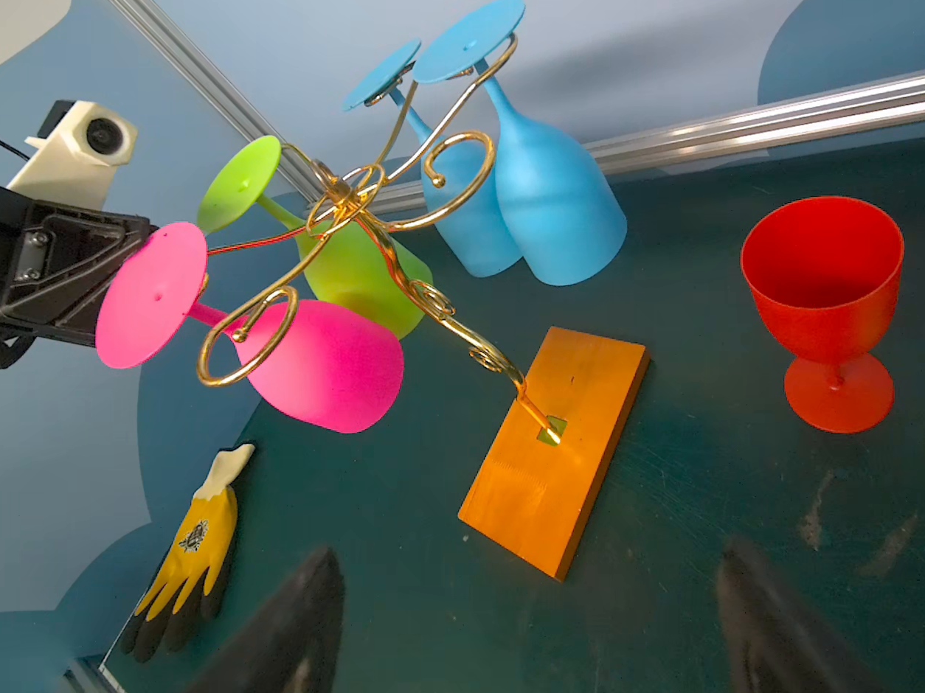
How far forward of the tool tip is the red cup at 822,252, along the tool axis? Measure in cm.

Roughly 25.5 cm ahead of the tips.

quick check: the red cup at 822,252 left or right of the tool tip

I'm going with right.

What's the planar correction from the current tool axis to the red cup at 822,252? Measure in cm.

It's 20.6 cm to the right and 4.0 cm down.

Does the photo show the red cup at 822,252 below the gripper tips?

No.

